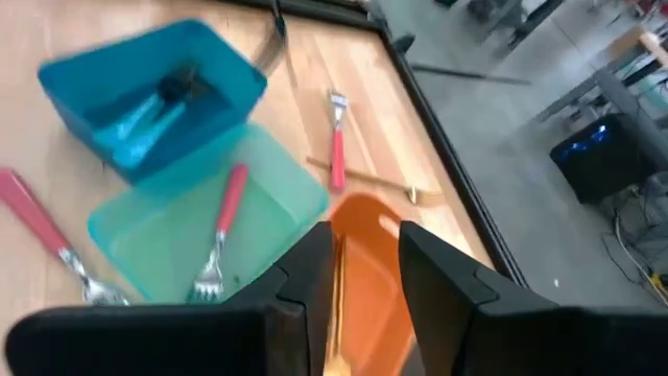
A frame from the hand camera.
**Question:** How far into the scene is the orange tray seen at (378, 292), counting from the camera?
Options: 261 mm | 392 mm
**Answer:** 392 mm

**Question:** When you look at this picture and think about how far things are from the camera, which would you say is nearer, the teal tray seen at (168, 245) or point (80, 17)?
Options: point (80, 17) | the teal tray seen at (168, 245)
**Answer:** the teal tray seen at (168, 245)

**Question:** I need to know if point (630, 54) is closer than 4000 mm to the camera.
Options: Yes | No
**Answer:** Yes

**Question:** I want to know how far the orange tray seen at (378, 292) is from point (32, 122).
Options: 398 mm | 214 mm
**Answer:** 398 mm

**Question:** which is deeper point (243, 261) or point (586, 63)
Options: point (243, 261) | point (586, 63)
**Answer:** point (586, 63)

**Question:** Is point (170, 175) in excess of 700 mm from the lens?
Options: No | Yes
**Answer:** No

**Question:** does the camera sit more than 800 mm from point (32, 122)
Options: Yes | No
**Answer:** No

